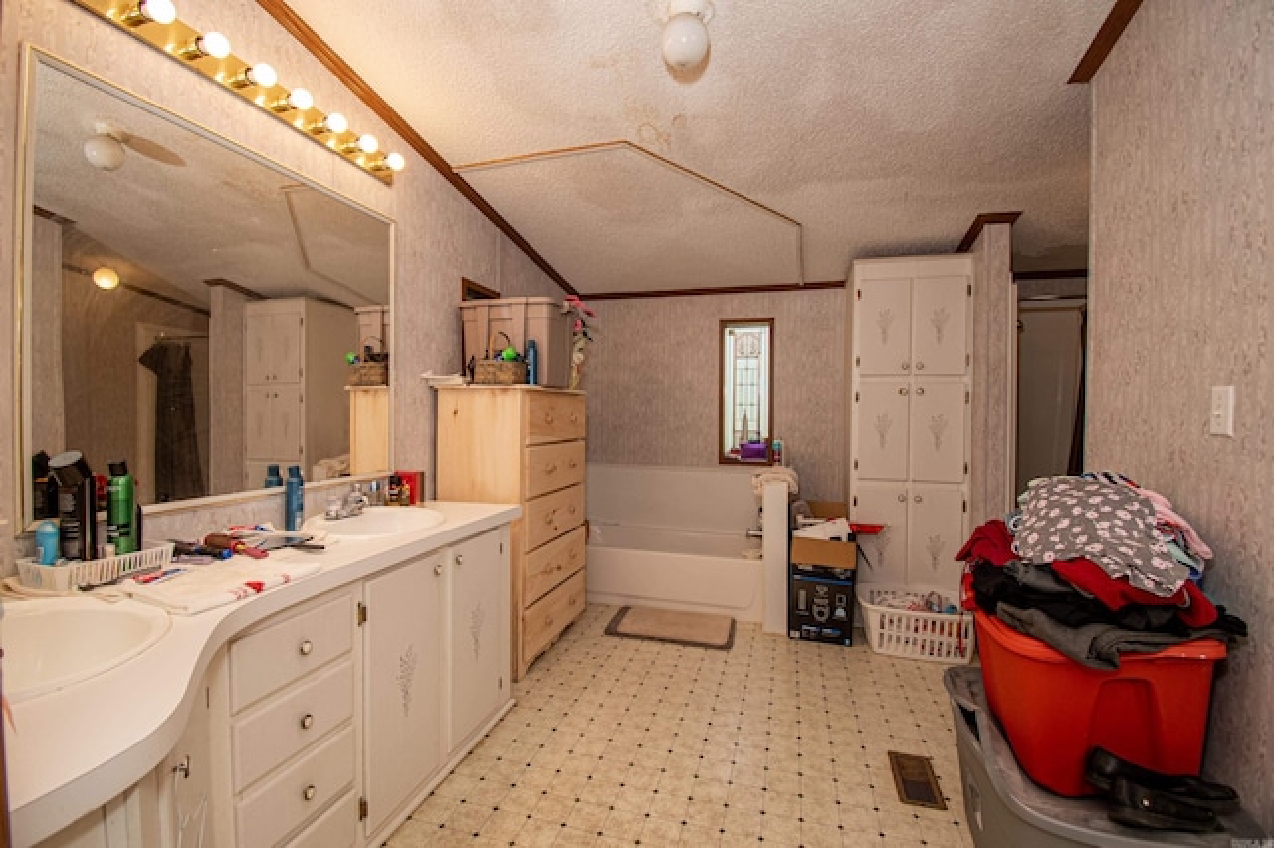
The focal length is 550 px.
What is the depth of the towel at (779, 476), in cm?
337.1
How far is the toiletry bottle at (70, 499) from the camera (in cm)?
127.2
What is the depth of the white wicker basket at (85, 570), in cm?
121.5
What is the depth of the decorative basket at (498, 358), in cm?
254.3
